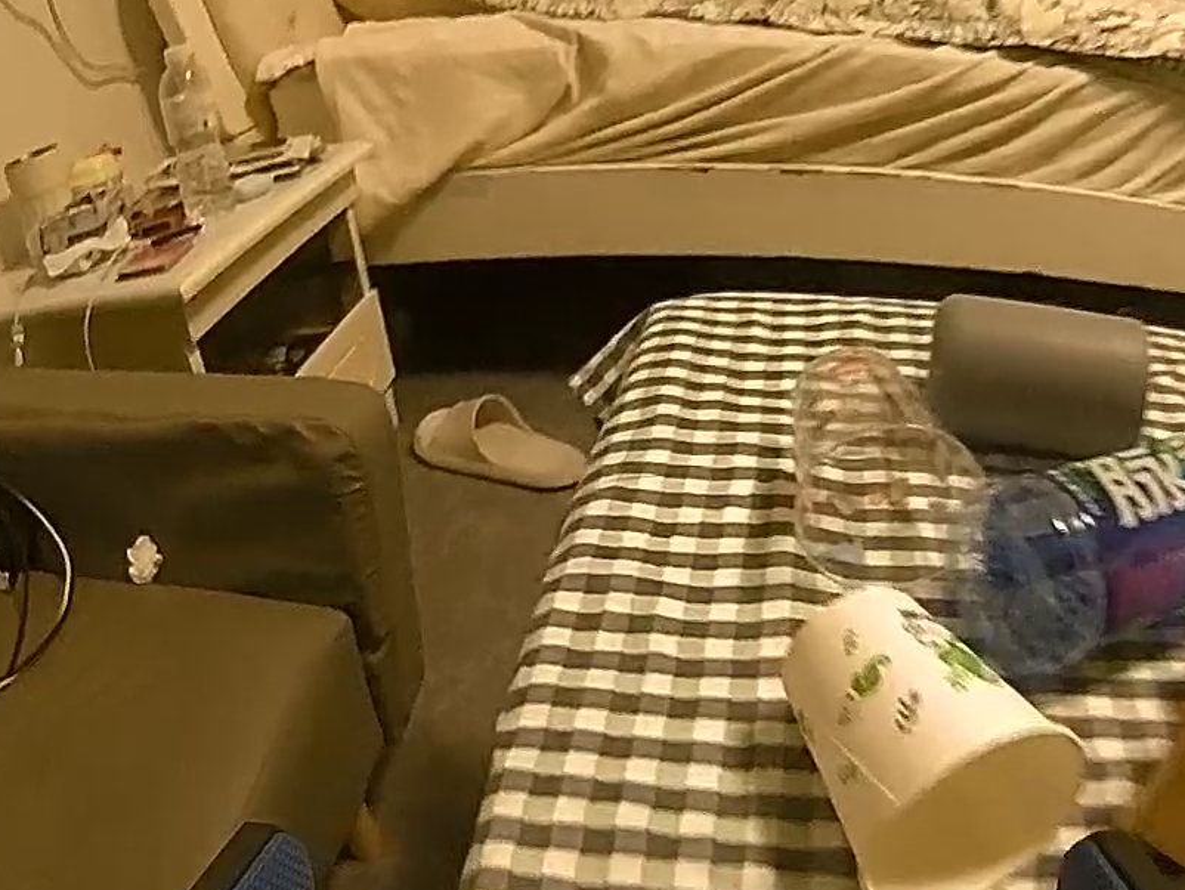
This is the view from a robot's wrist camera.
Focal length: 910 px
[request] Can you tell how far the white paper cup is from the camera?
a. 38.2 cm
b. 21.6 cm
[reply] b. 21.6 cm
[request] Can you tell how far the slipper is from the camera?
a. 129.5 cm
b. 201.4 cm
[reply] a. 129.5 cm
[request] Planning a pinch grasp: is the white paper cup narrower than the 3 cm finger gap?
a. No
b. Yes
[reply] a. No
